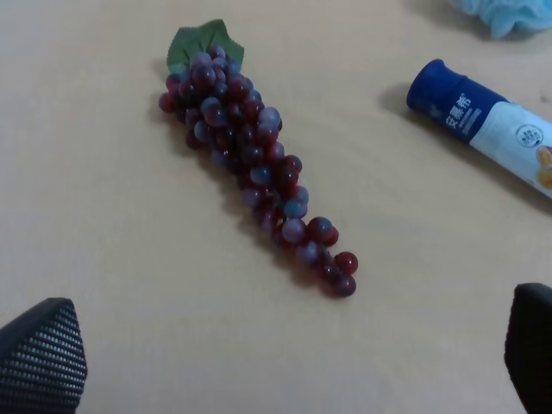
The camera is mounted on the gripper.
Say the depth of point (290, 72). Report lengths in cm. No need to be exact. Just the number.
53
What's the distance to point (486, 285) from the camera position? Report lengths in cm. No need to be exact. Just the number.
40
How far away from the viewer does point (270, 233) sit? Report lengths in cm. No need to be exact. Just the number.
41
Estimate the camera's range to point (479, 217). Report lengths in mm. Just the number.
435
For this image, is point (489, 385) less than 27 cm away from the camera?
no
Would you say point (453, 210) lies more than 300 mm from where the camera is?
yes
